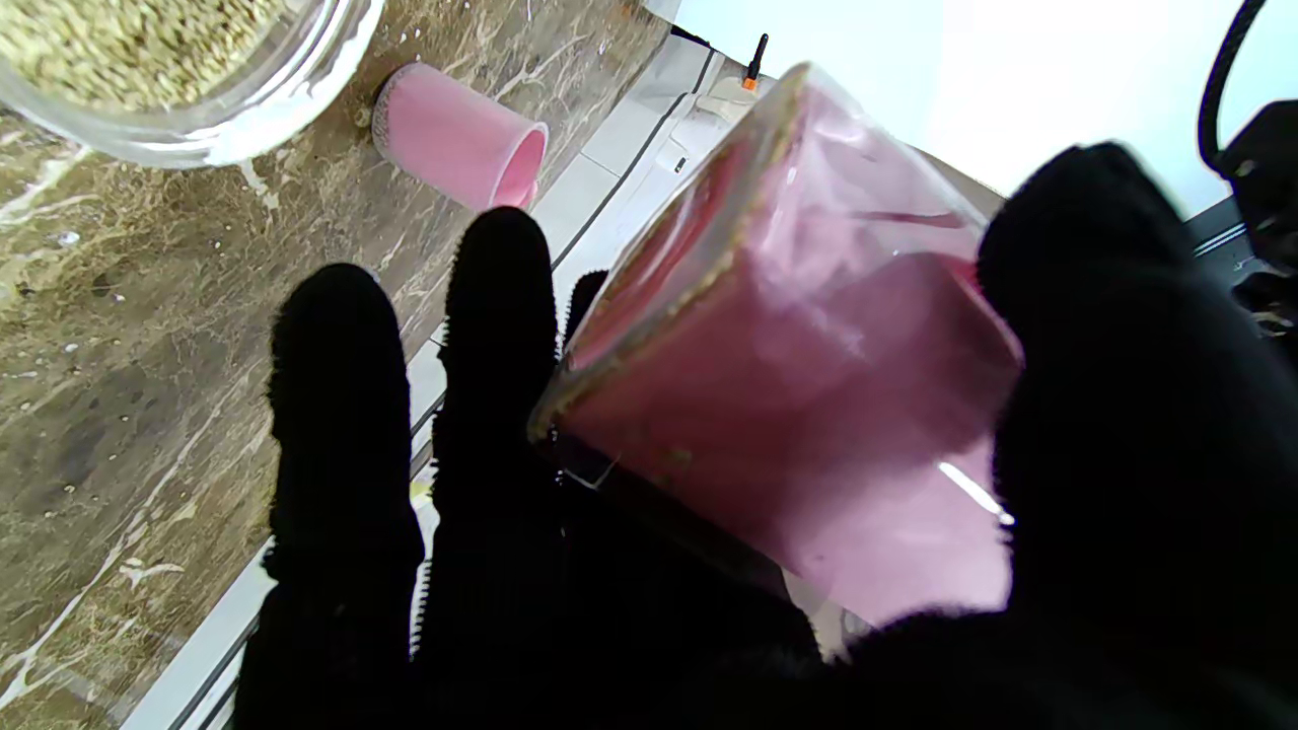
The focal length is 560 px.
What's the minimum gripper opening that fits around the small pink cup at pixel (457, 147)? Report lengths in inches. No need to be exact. 2 in
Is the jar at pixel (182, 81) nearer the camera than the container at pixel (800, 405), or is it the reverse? the container
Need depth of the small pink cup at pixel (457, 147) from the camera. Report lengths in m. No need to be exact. 0.28 m
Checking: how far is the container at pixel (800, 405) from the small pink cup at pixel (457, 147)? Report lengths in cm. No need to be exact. 27 cm
